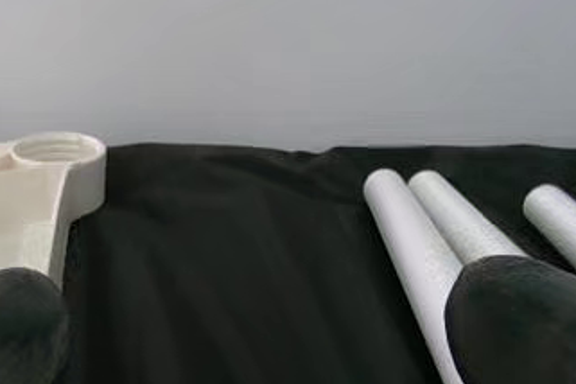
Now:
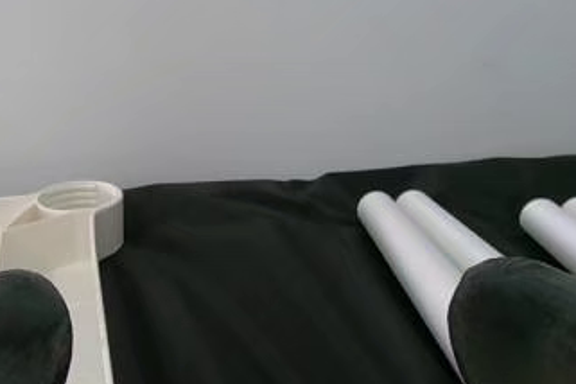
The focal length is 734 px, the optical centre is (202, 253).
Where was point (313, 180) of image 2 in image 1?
[320, 153]
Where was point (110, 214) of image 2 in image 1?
[89, 170]
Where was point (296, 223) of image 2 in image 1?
[292, 197]
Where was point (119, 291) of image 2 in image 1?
[86, 255]
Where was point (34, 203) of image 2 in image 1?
[9, 152]
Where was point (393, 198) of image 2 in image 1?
[405, 178]
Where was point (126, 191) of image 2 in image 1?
[113, 147]
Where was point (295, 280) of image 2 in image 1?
[277, 259]
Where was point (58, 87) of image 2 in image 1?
[49, 29]
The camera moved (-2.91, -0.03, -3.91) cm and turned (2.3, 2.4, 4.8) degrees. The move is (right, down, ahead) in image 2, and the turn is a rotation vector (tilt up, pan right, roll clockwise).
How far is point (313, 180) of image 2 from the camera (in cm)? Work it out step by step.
Same point in image 1: (320, 153)
Lens distortion: small
Corrected for the turn = (320, 153) rotated by (-2.3, -2.4, -4.8) degrees = (281, 175)
Parallax in x = 281 - 313 = -32 px
Pixels from centre = 281 - 202 = 79 px
Depth = (focal length · move right - pixels from centre · move ahead) / parallax = (734 · (-2.91) - 79 · (-3.91)) / (-32) = (-2135.94 - (-308.89)) / (-32) = -1827.05 / (-32) = 57.1 cm
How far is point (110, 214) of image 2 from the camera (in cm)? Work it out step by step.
Same point in image 1: (89, 170)
Lens distortion: small
Corrected for the turn = (89, 170) rotated by (-2.3, -2.4, -4.8) degrees = (52, 210)
Parallax in x = 52 - 110 = -58 px
Pixels from centre = 52 - 202 = -150 px
Depth = (focal length · move right - pixels from centre · move ahead) / parallax = (734 · (-2.91) - (-150) · (-3.91)) / (-58) = (-2135.94 - 586.5) / (-58) = -2722.44 / (-58) = 46.9 cm
